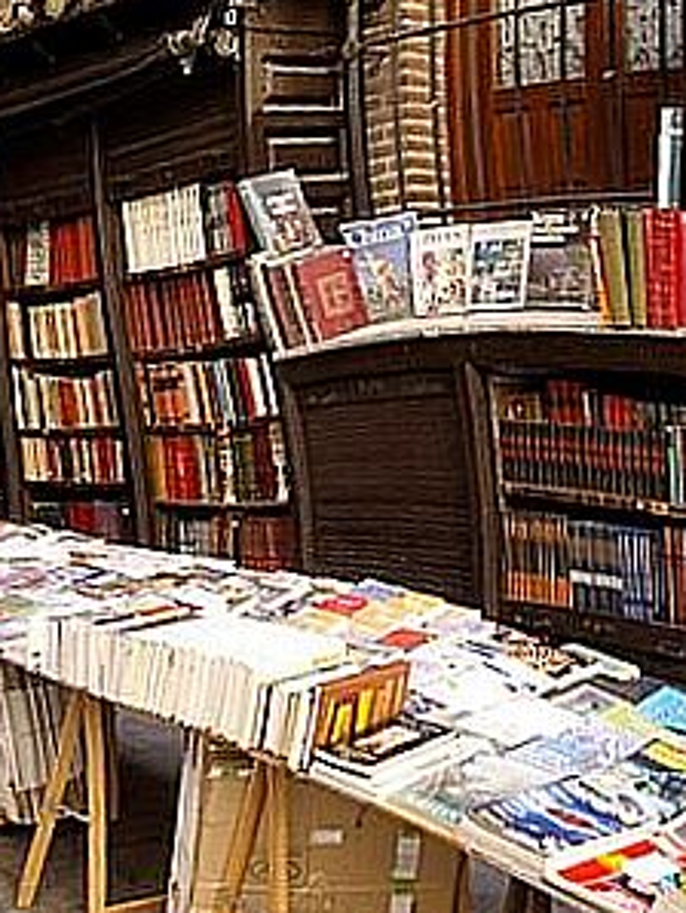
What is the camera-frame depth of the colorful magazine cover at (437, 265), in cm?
594.1
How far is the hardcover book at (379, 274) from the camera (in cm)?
612.9
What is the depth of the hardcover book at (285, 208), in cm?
642.6
